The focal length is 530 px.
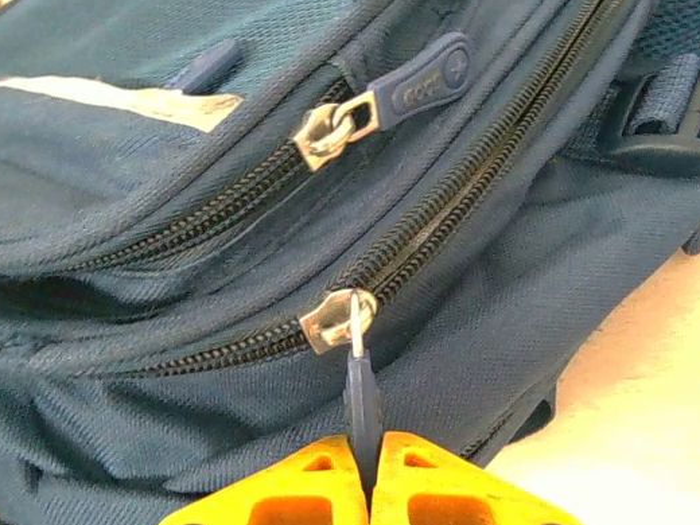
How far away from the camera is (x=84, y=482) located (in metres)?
0.113

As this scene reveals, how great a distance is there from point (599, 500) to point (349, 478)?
0.442 ft

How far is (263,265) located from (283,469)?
0.134 ft

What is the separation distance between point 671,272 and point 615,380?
0.148ft

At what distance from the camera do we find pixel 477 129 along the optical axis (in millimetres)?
113

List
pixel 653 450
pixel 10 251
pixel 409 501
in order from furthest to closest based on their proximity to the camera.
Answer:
pixel 653 450 → pixel 10 251 → pixel 409 501

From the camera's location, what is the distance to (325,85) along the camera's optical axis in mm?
102

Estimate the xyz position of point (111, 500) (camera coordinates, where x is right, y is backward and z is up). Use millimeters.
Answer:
(-50, -110, -49)

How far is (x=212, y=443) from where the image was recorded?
109 millimetres

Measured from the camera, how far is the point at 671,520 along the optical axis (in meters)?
0.160

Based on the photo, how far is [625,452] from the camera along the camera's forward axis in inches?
6.76

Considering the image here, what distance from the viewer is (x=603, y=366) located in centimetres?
18.4

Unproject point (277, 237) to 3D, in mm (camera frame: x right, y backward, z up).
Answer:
(-14, -106, 5)

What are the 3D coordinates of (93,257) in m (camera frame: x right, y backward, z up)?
(-0.045, -0.095, 0.001)

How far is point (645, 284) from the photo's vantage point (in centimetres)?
19.0

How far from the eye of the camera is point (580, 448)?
17.7cm

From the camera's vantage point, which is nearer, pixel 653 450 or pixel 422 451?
pixel 422 451

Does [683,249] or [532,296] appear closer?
[532,296]

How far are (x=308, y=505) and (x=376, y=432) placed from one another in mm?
17

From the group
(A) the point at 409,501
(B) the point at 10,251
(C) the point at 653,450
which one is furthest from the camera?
(C) the point at 653,450

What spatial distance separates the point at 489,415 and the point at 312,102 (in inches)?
3.14
